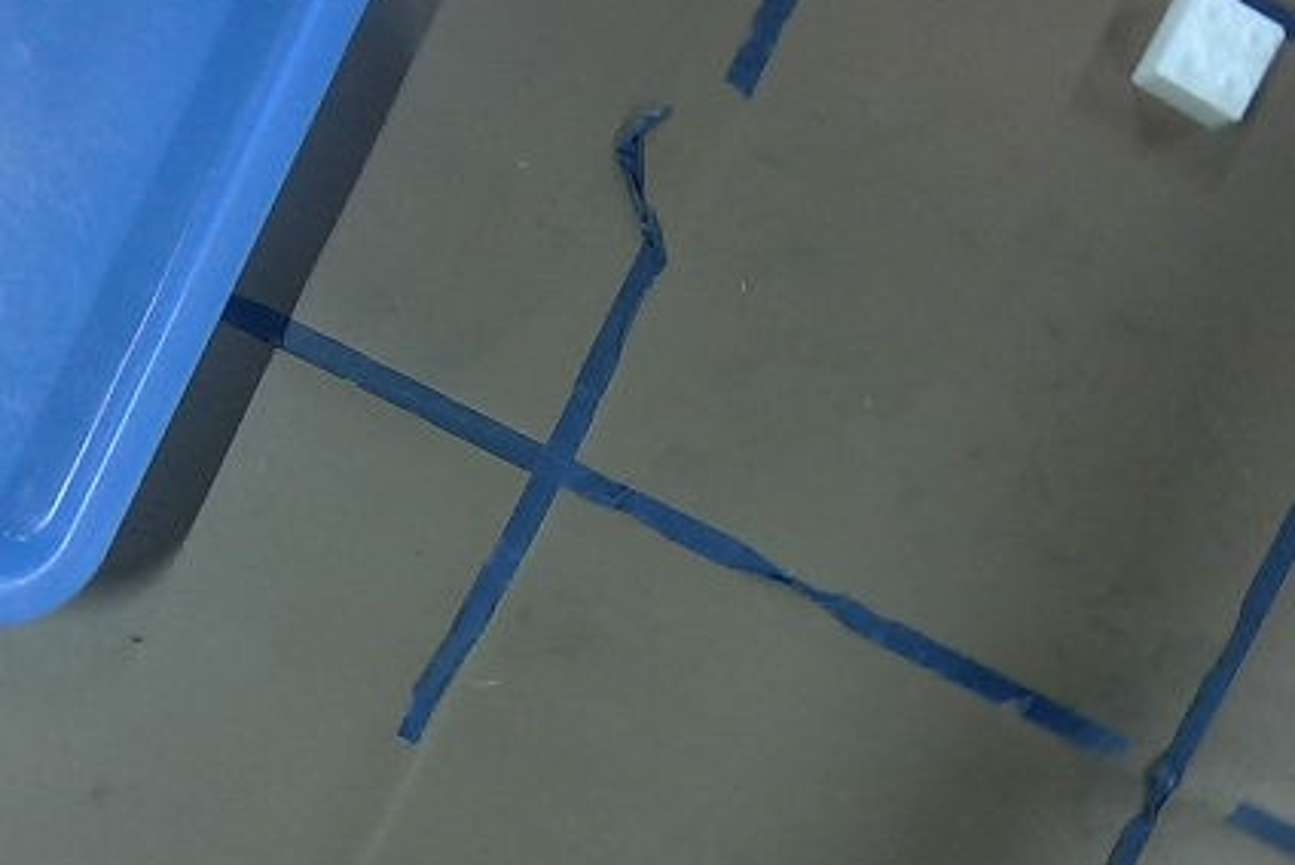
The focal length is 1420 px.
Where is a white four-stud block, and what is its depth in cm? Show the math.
Position in the image: (1211, 50)
Edges: (1159, 29), (1260, 82)
Apparent span = √((1260 - 1159)² + (82 - 29)²) = 114 px
Real span ≈ 3.6 cm
Depth = focal length × real span / apparent span = 1420 × 3.6 / 114 = 44.8 cm
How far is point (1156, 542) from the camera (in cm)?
48.0
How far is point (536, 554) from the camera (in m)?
0.462
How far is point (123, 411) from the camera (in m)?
0.419
